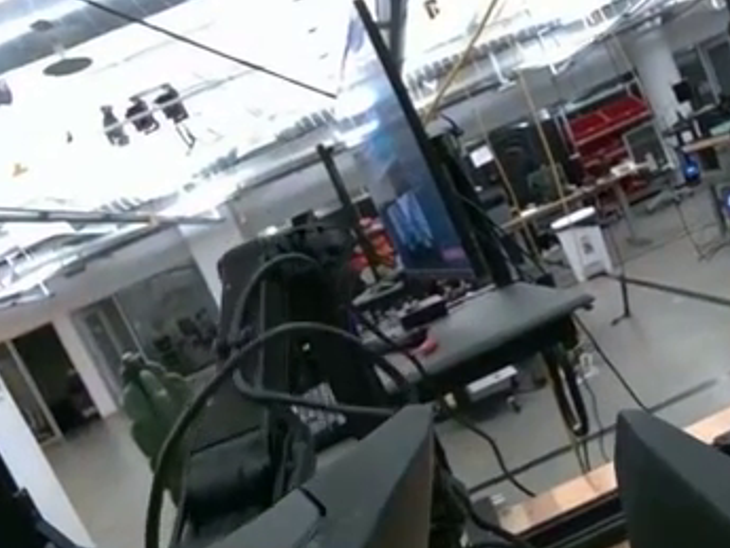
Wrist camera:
camera to point x=532, y=30 distance pls
[meters] Leave out the unit.
5.11

Find which of point x=216, y=3 and point x=631, y=240 lies farther from the camera.
point x=631, y=240

Does point x=100, y=221 or point x=293, y=263 sit farther from the camera?
point x=100, y=221

How much distance separates the camera from point x=1, y=426, in meters? Leave out the unit.
4.37

